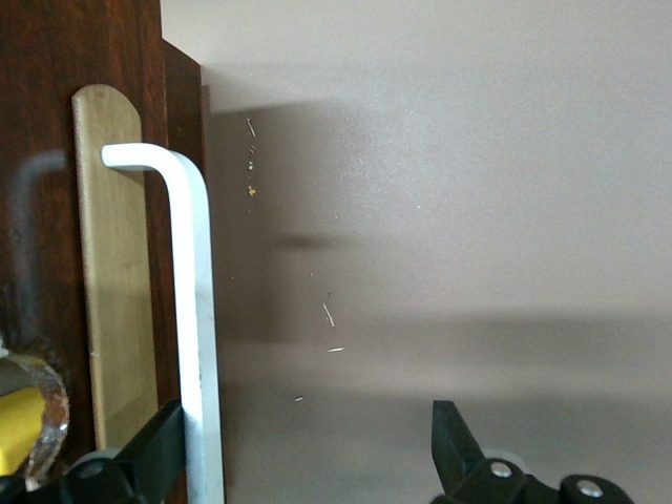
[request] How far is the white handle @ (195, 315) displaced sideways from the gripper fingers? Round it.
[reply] left 4 centimeters
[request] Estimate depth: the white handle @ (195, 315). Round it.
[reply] 13 centimeters
